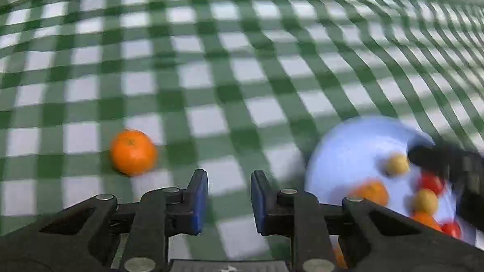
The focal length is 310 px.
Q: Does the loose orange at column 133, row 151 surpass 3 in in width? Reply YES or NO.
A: NO
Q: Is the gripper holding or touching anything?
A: No, there's nothing between its fingers.
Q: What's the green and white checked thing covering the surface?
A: It's a checked tablecloth.
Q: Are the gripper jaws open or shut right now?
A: Open
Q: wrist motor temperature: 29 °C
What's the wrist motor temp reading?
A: 29 °C
